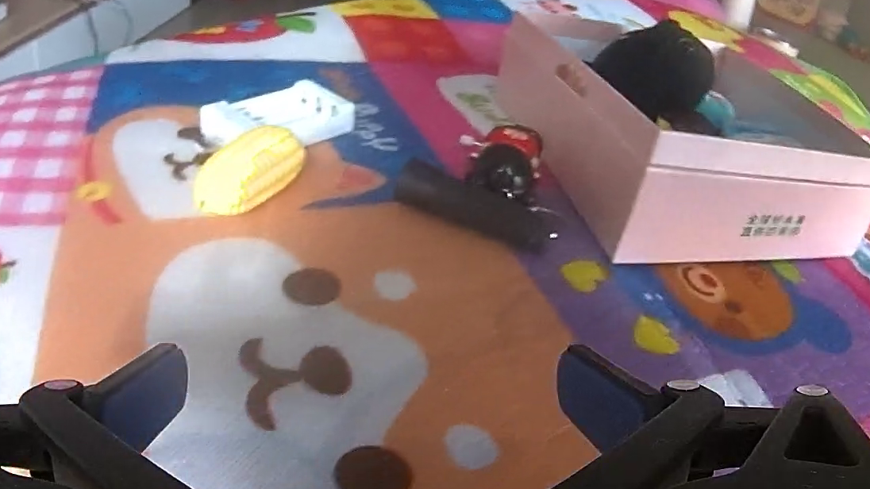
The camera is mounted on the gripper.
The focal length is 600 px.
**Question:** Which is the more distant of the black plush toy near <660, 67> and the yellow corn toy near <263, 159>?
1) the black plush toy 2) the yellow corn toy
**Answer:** 1) the black plush toy

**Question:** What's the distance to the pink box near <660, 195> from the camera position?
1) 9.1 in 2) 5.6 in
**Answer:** 1) 9.1 in

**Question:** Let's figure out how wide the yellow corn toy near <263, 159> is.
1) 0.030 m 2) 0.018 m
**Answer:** 1) 0.030 m

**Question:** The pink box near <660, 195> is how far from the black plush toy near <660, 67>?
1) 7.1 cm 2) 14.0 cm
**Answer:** 2) 14.0 cm

